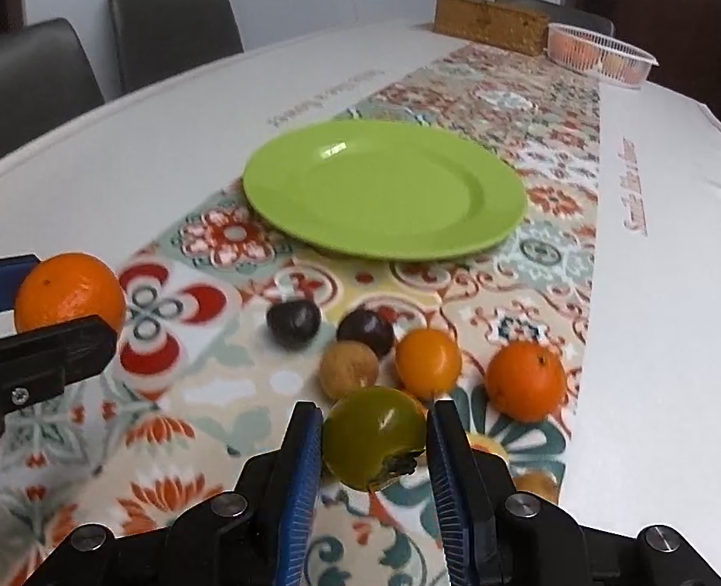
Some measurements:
Would the spot at (337,541) be more than 3in from the camera in this shot? Answer yes or no.
yes
Is the spot at (628,237) more in the foreground than the spot at (695,46)? Answer yes or no.
yes
The spot at (695,46) and the spot at (628,237): distance in inches?
about 87.5in
Need depth of the spot at (625,11) from the camera. Report lengths in inches.
about 69.0in
Can you tell if the spot at (46,100) is closer to the camera than the spot at (405,429)? Answer yes or no.
no
Where along the depth axis is the spot at (718,554), counting from the camera in inches?
about 6.2in
I'm wondering how far the spot at (46,100) is from the spot at (625,11). Report lengths in inches.
about 93.1in
